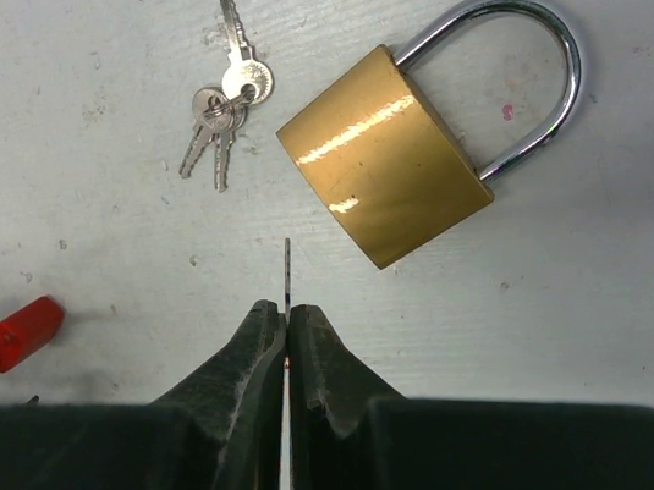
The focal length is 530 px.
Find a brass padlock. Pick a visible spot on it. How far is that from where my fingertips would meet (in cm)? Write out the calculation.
Where the fingertips would meet: pixel (286, 310), depth ≈ 14.9 cm
Brass padlock: pixel (371, 144), depth ≈ 18.5 cm
Forward = object depth - fingertip depth = 18.5 - 14.9 = 3.6 cm
Right of the fingertips ≈ 2.9 cm
Down from the fingertips ≈ -5.3 cm
Total distance = √(forward² + right² + down²) = √(3.6² + 2.9² + (-5.3)²) = 7.0 cm
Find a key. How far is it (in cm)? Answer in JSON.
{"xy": [248, 71], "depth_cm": 20.7}
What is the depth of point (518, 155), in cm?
18.1
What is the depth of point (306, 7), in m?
0.192
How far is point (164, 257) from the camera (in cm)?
25.6
